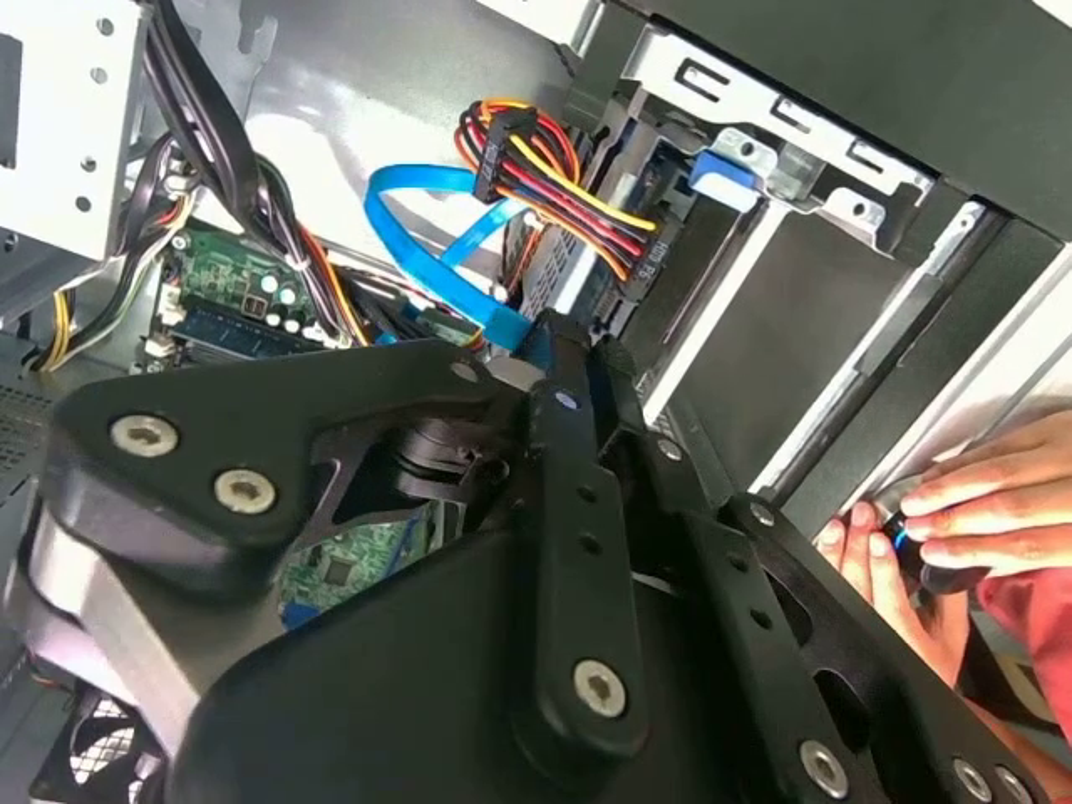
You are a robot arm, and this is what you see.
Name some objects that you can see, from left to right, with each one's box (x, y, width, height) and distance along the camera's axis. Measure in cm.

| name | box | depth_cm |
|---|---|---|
| black cable bundle | [67, 231, 92, 122] | 31.9 |
| black cable bundle | [117, 134, 57, 121] | 23.6 |
| black cable bundle | [144, 0, 214, 338] | 18.2 |
| green circuit board | [179, 228, 136, 94] | 31.4 |
| green circuit board | [280, 514, 150, 97] | 41.9 |
| black cable bundle | [347, 278, 89, 64] | 28.0 |
| multicolored power cable | [456, 99, 201, 182] | 17.1 |

